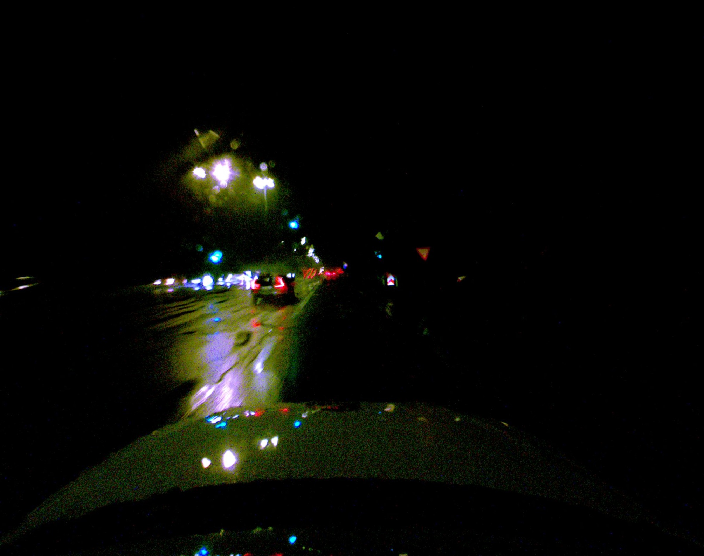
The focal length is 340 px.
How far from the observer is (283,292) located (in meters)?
15.8

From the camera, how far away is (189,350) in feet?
20.7

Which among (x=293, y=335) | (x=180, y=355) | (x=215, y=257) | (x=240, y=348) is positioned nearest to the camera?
(x=180, y=355)

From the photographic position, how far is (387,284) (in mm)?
23452

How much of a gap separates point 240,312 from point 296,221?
1534 cm

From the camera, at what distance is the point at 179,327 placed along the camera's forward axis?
29.0 ft

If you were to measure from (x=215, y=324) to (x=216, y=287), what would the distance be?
703 inches

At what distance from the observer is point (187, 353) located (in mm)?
6107

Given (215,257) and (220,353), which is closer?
(220,353)

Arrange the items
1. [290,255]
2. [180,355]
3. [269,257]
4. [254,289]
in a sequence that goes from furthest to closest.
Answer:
[269,257], [254,289], [290,255], [180,355]

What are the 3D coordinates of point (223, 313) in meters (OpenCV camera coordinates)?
(-4.53, 1.23, 11.65)

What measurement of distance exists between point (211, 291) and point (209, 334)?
15.9 meters

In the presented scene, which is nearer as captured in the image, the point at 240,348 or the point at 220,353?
the point at 220,353

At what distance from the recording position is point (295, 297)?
1756 centimetres

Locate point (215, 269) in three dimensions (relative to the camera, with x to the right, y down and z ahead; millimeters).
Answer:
(-10675, -623, 25838)

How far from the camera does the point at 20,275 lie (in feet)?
97.6

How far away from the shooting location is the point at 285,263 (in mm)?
8834

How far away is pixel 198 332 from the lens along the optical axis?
8.09 m

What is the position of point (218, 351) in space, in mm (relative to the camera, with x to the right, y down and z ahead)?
(-2528, 1362, 6258)

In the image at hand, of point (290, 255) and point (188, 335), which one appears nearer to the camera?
point (188, 335)

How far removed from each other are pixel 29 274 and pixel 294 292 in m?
36.7

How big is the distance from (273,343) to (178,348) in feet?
6.01

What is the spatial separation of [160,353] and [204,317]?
16.0 ft
